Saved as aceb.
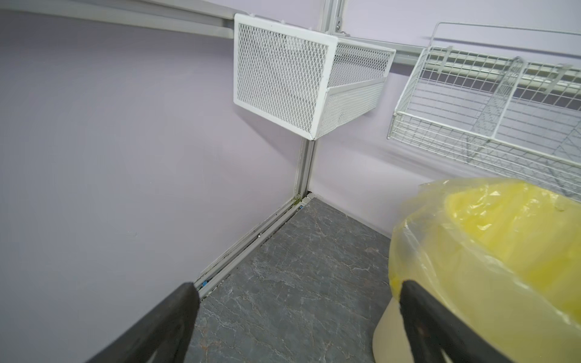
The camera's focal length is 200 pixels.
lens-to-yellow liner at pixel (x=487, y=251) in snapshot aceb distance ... 15 cm.
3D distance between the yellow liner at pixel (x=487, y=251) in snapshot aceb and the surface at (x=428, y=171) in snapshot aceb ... 35 cm.
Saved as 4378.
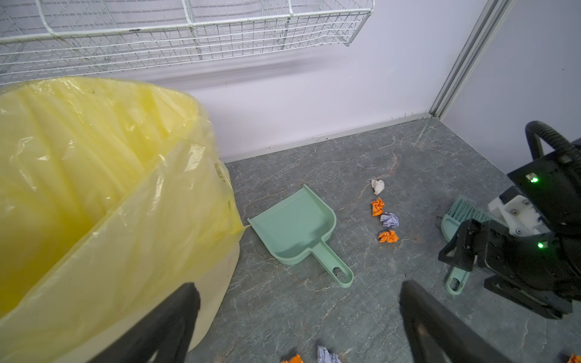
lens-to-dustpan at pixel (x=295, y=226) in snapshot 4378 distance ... 40 cm.
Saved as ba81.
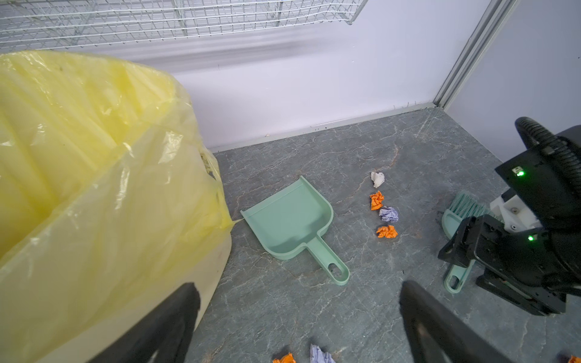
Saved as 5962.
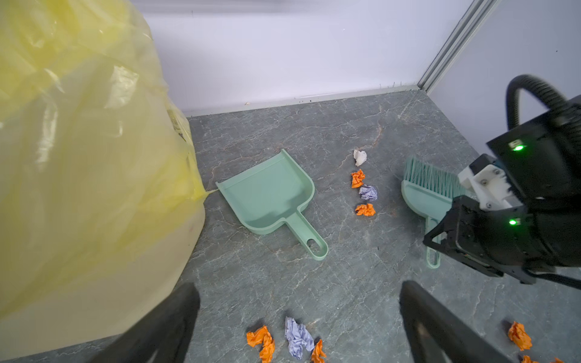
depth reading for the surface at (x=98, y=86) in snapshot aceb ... 20 cm.
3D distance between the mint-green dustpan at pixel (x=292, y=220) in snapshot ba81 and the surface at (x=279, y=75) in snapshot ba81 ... 29 cm.
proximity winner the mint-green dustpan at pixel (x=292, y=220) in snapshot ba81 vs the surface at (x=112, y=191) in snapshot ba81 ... The surface at (x=112, y=191) in snapshot ba81.
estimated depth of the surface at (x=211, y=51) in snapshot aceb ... 28 cm.
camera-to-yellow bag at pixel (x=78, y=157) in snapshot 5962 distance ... 10 cm.
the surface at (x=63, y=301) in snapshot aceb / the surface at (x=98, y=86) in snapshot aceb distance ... 25 cm.
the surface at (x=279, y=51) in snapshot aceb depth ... 23 cm.
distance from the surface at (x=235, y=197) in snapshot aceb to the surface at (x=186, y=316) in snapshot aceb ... 36 cm.
